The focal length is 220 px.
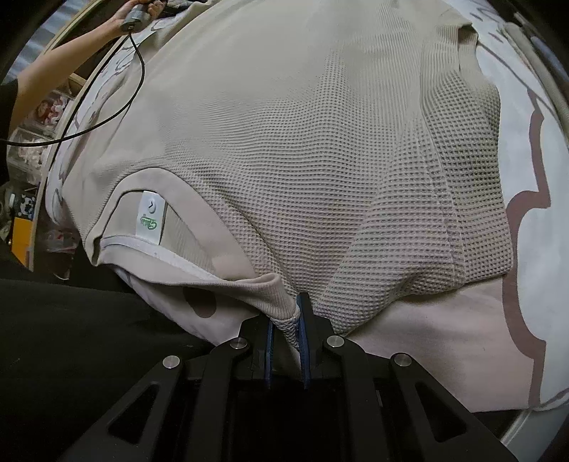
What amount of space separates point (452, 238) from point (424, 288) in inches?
1.10

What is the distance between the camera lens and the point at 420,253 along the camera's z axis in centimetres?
8.4

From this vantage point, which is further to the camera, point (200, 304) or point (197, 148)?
point (197, 148)

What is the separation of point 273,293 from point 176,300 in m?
0.06

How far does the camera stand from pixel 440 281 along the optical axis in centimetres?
8.4

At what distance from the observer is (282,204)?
106mm

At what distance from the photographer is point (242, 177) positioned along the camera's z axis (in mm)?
111

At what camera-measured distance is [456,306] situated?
3.40 inches

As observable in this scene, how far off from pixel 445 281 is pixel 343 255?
0.174 feet

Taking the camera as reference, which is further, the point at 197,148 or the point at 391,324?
the point at 197,148

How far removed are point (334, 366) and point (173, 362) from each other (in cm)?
5.7

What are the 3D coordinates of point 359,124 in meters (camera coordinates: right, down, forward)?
(0.037, -0.062, 0.097)

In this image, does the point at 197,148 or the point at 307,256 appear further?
the point at 197,148

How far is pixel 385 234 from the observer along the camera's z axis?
91 mm

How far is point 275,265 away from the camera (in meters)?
0.10

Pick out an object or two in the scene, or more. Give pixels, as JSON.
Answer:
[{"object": "black cable", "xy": [108, 119]}, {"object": "patterned bed sheet", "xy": [533, 231]}]

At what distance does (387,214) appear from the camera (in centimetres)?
9.0

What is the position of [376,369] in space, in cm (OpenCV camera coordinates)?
(3.2, 4.5, 6.4)
